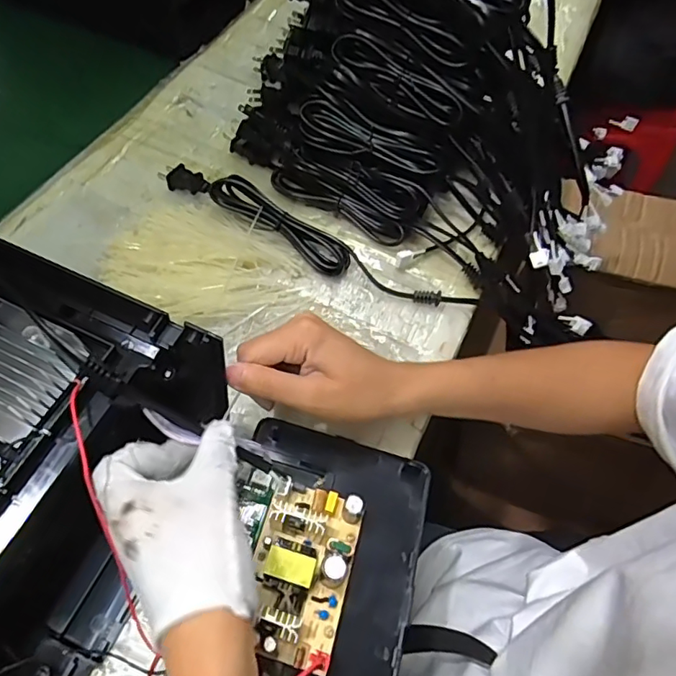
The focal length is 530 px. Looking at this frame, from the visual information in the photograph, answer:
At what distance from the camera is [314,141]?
0.51m

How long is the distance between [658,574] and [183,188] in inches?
18.28

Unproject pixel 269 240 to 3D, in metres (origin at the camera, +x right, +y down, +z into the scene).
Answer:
(-0.064, -0.090, 0.485)

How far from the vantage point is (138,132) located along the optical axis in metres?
0.55

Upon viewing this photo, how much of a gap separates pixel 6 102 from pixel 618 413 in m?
0.72

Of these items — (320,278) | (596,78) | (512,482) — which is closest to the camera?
(320,278)

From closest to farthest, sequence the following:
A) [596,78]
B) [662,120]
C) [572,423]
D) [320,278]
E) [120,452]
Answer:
[120,452]
[572,423]
[320,278]
[596,78]
[662,120]

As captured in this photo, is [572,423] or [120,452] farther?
[572,423]

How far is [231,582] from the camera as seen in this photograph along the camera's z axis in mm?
237

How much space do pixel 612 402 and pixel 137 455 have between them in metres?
0.34

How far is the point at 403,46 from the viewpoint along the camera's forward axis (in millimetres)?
504

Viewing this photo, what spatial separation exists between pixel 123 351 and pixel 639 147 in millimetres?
1296

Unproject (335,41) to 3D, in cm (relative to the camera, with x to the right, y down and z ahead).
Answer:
(-0.3, -29.0, 51.8)

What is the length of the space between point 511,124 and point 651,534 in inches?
14.35

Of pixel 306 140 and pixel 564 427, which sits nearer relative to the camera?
pixel 564 427

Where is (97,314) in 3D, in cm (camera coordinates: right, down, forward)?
(-15.0, -1.5, 31.7)

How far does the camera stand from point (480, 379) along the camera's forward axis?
1.249ft

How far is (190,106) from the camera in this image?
0.58m

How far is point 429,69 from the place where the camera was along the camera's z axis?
1.651 ft

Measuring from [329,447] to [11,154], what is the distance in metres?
0.51

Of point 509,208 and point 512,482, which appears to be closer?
point 509,208

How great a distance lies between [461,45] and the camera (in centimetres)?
47.6

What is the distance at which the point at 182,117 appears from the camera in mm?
565
